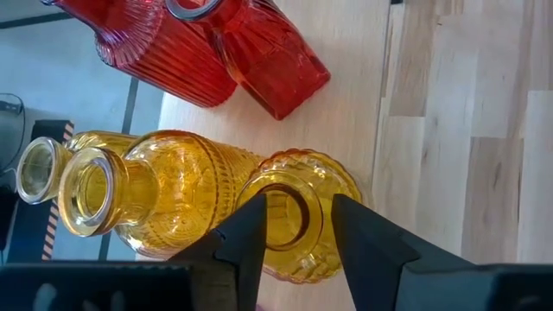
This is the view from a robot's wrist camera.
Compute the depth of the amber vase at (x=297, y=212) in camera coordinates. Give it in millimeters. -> approximately 103 millimeters
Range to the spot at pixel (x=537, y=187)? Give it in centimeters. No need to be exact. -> approximately 26 centimeters
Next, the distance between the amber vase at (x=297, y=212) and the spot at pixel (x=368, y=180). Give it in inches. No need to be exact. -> approximately 4 inches
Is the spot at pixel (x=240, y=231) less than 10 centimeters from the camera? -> yes
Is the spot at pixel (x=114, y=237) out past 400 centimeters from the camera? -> no
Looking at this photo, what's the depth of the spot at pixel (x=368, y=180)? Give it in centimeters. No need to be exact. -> approximately 19 centimeters
